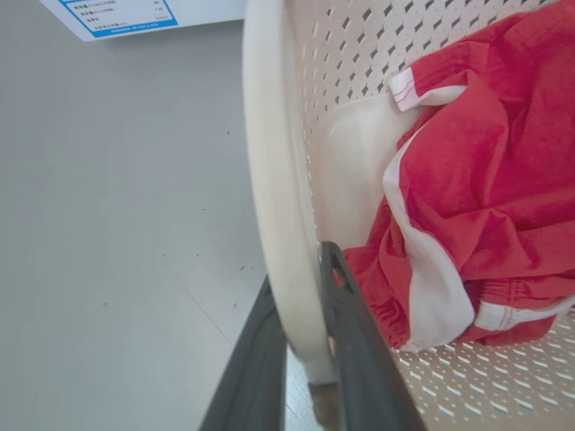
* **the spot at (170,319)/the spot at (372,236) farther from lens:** The spot at (170,319)
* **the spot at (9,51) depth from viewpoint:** 23.2 centimetres
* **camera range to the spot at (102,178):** 22.4 centimetres
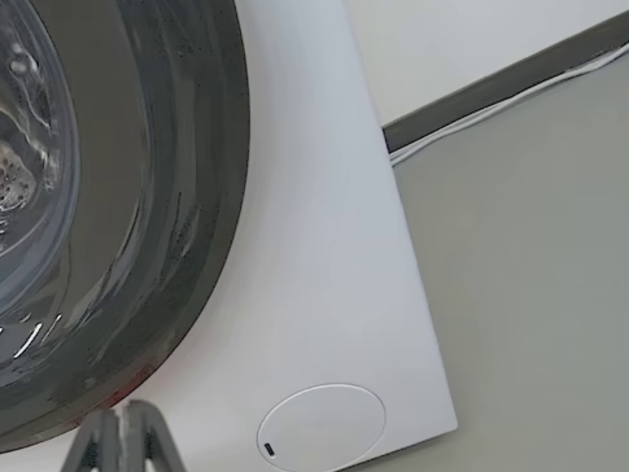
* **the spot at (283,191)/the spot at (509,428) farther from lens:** The spot at (509,428)
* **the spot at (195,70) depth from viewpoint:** 36.2 centimetres
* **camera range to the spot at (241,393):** 52.3 centimetres
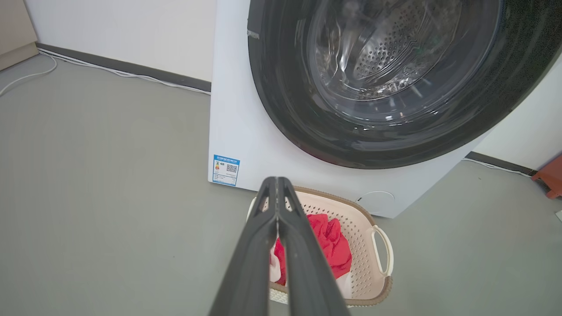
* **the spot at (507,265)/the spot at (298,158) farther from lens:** The spot at (507,265)
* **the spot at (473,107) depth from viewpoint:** 40.0 centimetres
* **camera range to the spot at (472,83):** 38.3 centimetres
